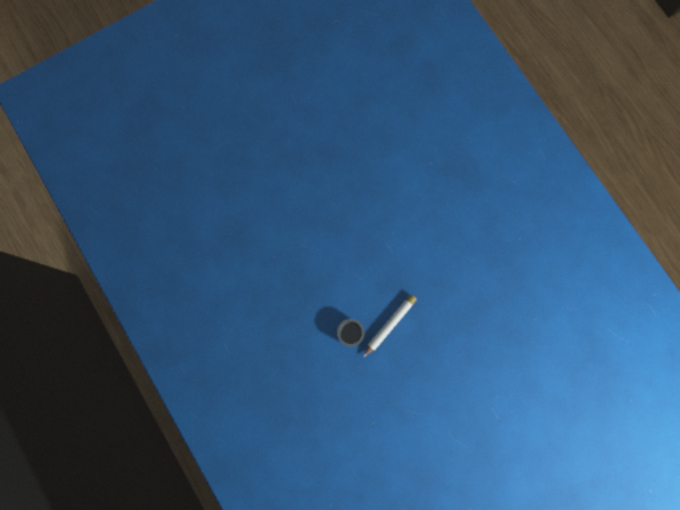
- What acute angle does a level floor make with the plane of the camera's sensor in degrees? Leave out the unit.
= 10
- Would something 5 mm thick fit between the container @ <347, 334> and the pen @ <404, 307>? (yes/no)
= yes
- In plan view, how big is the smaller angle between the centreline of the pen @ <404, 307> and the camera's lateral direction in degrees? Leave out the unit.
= 49
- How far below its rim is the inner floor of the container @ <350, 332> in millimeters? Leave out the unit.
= 15
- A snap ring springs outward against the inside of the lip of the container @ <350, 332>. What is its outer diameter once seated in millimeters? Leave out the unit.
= 27
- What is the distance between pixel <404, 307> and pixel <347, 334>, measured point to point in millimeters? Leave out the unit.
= 77
